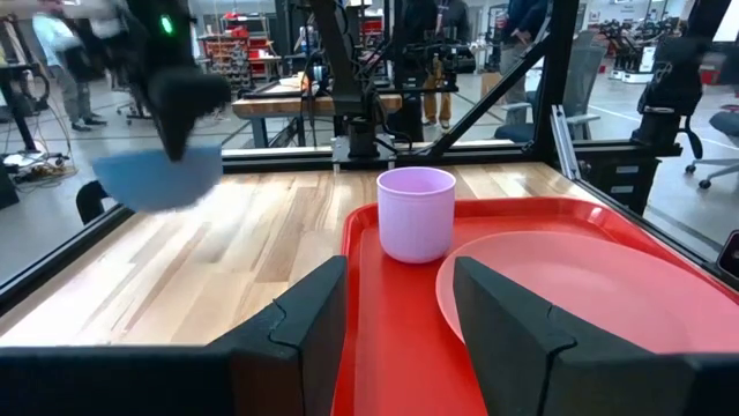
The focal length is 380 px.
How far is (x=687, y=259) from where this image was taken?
0.406 m

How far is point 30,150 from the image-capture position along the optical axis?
11.442 feet

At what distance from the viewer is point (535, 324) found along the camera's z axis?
0.220 feet

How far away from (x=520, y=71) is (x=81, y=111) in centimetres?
527.4

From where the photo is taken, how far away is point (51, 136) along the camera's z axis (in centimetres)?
392.8

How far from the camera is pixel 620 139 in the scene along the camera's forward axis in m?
0.783

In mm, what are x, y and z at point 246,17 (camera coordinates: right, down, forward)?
(-1481, -2273, 4370)

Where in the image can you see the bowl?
(156, 179)

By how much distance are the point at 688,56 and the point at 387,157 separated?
1.884 feet

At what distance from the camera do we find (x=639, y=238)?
430 mm

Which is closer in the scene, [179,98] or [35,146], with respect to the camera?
[179,98]

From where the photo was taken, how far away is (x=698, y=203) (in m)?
2.454

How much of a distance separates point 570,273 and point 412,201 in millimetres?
186

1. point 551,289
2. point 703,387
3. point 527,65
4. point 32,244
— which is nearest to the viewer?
point 703,387

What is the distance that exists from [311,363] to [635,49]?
5.271m

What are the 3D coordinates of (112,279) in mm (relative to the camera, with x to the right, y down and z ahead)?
(-297, 78, 423)

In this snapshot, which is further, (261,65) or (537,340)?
(261,65)

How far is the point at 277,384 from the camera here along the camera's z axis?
53 mm
